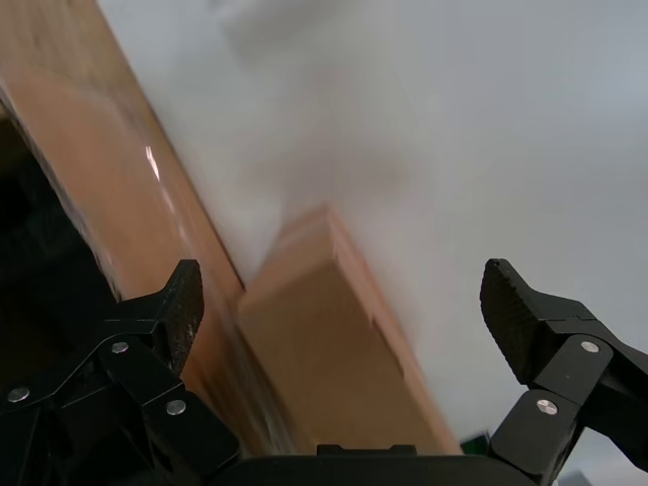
The point at (x=342, y=171) lies at roughly 37cm from the camera.
The point at (x=461, y=314) is at a depth of 42cm.
The range from the camera to the point at (x=292, y=105) is 35cm.
The scene depth at the point at (x=295, y=47) is 34cm.
The point at (x=109, y=51) is at a depth of 32cm.
